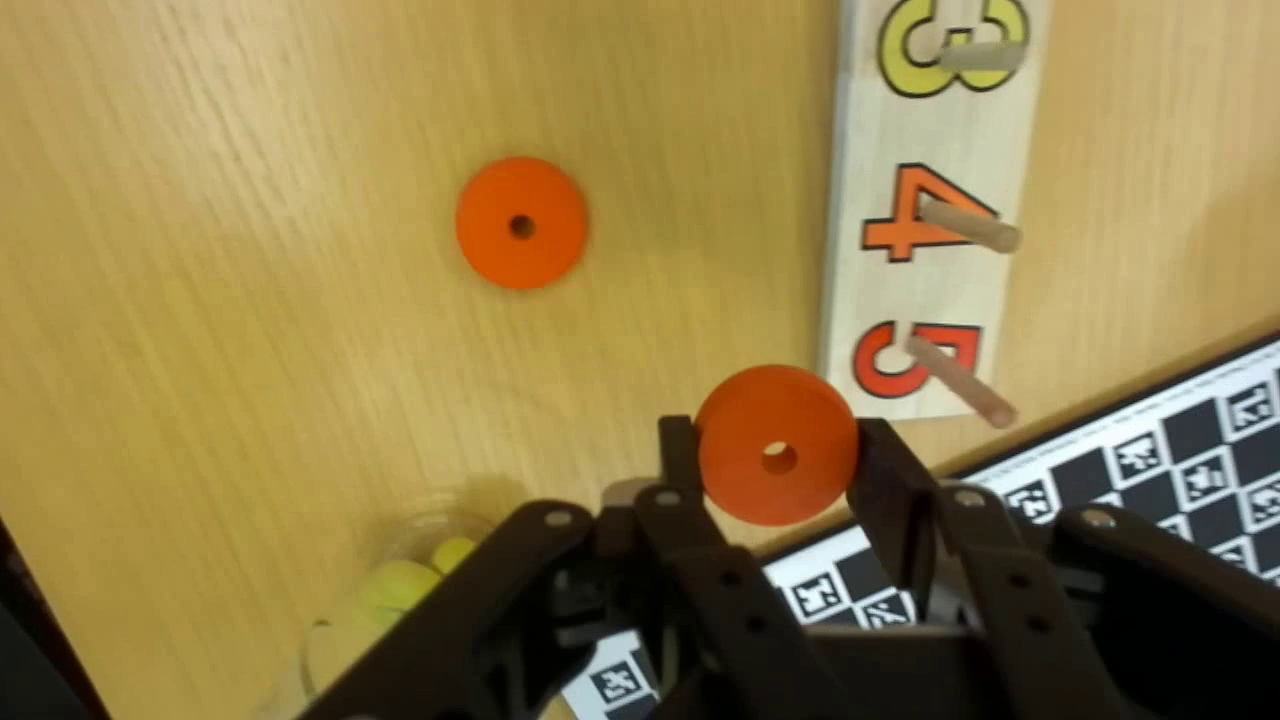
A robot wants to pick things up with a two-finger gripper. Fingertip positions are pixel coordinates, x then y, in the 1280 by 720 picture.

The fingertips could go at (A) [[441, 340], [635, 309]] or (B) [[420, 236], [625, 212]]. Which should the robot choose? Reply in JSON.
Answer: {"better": "B", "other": "misses"}

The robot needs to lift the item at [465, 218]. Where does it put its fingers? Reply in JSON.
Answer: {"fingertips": [[424, 185], [617, 256]]}

